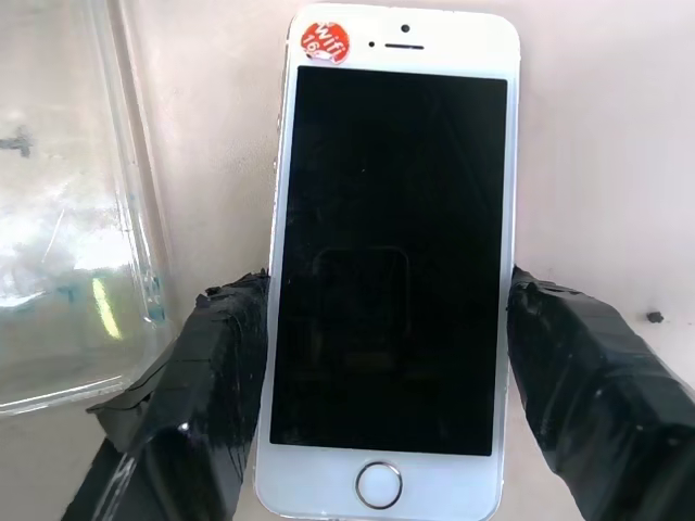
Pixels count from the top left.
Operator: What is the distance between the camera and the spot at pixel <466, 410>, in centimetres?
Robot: 9.0 centimetres
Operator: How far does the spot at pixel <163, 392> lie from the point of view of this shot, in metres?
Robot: 0.060 metres
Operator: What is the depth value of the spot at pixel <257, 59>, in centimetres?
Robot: 11.0 centimetres
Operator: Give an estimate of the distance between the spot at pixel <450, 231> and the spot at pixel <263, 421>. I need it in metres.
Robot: 0.058 metres
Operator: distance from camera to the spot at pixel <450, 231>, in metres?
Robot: 0.094 metres
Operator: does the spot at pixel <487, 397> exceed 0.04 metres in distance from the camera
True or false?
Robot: true
